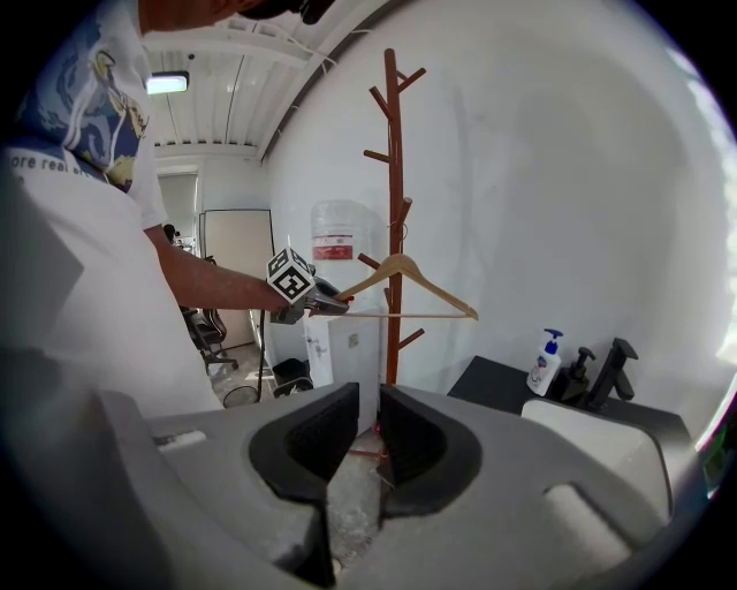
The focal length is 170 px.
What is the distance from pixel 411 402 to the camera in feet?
0.26

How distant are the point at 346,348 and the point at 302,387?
2.258 ft

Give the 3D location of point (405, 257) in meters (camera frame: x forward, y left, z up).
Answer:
(0.392, -0.083, 0.088)

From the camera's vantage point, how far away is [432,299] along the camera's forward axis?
0.62m

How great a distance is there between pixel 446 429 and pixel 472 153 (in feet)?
2.20

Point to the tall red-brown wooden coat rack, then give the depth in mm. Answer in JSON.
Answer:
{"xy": [394, 151], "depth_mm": 338}

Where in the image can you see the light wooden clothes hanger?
(372, 281)

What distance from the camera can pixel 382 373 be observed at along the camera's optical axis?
93.1 centimetres

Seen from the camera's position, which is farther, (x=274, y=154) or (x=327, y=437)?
(x=274, y=154)

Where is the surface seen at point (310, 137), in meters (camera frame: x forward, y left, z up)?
(1.107, 0.493, 1.309)

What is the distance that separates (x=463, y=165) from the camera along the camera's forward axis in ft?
1.44

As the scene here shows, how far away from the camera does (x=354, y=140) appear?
0.76m

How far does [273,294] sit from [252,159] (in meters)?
3.48

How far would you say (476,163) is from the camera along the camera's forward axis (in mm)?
408

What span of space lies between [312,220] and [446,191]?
21.69 inches

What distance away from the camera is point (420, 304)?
66.8 cm

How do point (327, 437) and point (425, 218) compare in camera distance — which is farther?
point (425, 218)

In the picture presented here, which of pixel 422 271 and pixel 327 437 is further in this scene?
pixel 422 271

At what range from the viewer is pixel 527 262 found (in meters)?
0.37
